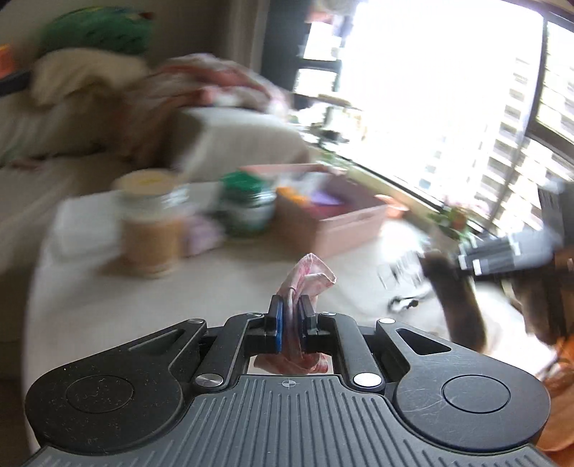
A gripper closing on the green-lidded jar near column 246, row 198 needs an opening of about seven centimetres.
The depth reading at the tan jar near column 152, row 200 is twenty-two centimetres.
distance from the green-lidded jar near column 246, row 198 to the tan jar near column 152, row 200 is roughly thirteen centimetres
